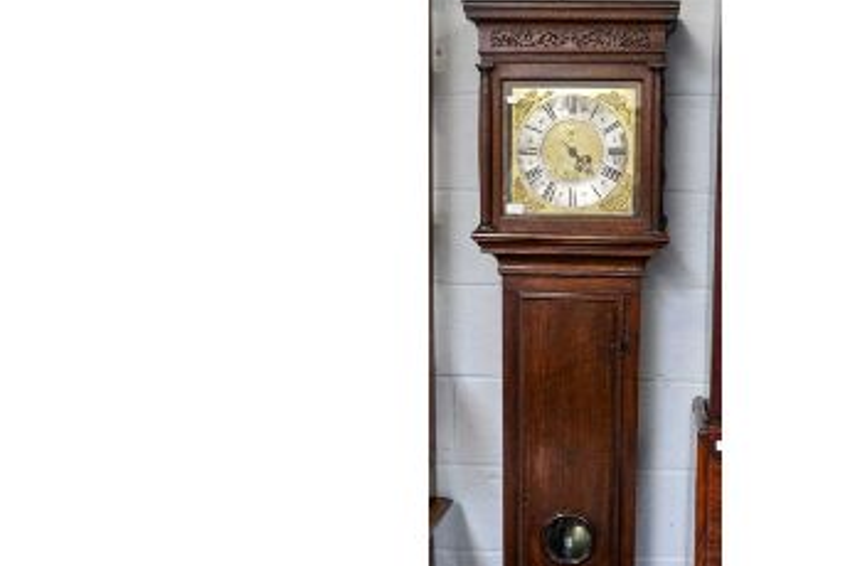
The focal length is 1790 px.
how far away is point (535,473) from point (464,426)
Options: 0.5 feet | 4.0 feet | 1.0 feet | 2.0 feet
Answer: 1.0 feet
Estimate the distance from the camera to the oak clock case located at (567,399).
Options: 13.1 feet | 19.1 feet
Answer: 13.1 feet
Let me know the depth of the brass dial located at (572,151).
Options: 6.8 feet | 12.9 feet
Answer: 12.9 feet
